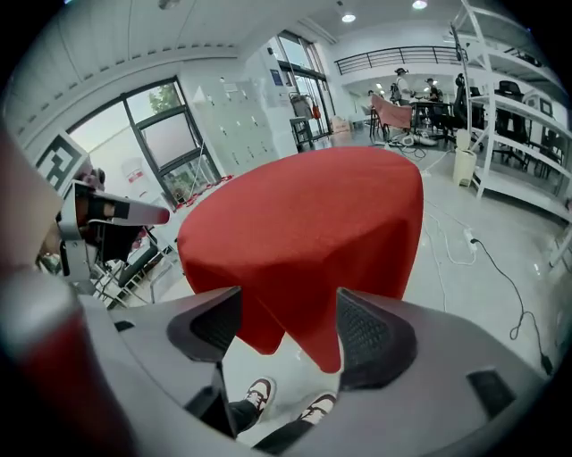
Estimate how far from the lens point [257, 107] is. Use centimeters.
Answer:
~164.7cm
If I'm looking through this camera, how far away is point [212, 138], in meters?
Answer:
~1.588m
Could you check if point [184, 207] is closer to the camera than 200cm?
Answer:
yes
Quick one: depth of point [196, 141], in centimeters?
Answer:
~176.3cm
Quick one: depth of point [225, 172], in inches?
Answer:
~77.0in
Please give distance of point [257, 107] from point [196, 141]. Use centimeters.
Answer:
~115.7cm
